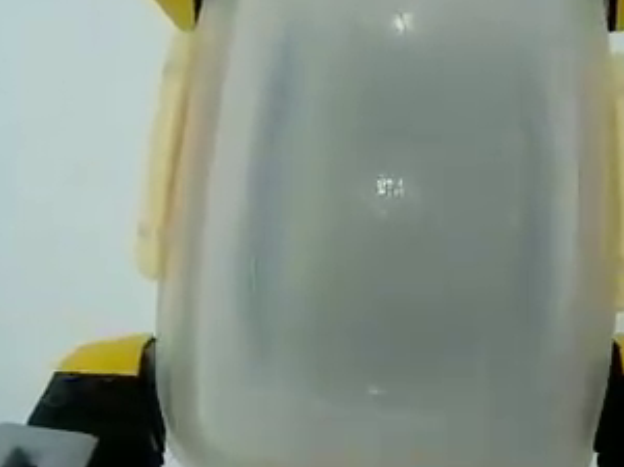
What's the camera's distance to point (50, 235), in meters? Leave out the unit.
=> 0.198
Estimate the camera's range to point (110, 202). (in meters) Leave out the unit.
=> 0.190
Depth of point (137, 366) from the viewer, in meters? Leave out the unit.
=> 0.094
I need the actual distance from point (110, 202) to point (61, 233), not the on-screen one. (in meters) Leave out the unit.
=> 0.037
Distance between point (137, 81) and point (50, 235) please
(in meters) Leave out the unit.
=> 0.090
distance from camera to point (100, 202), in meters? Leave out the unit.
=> 0.191
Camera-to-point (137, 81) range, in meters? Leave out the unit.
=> 0.188
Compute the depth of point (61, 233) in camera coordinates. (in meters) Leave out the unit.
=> 0.196
